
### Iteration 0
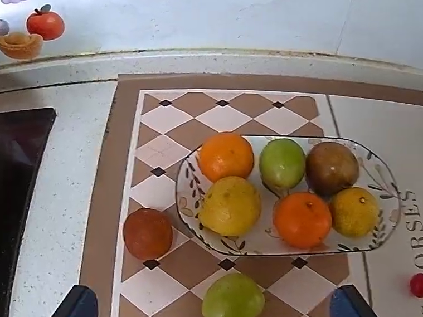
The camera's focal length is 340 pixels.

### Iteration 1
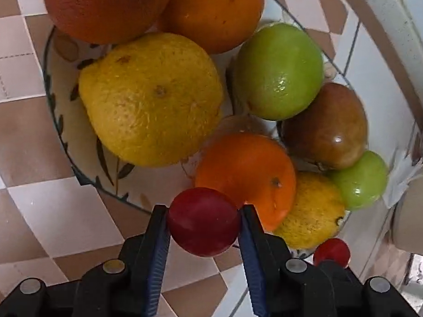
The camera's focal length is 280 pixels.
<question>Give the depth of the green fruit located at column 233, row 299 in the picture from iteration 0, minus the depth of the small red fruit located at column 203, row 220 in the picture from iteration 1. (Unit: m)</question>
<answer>0.203 m</answer>
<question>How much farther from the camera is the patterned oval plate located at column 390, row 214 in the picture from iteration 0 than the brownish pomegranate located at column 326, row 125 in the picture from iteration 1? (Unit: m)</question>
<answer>0.215 m</answer>
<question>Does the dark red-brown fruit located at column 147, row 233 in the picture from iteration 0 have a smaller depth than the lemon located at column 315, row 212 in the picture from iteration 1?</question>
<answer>No</answer>
